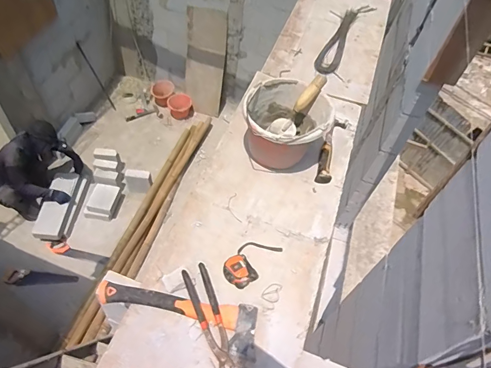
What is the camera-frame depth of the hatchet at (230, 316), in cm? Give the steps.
Edges: (97, 298), (256, 327)
Real span across the view: about 33.9 cm
Span in pixels = sqrt((256 - 97)^2 + (327 - 298)^2) = 162 px
Focal length: about 370 px
Depth = focal length * real span / span in pixels = 370 * 33.9 / 162 = 77.4 cm
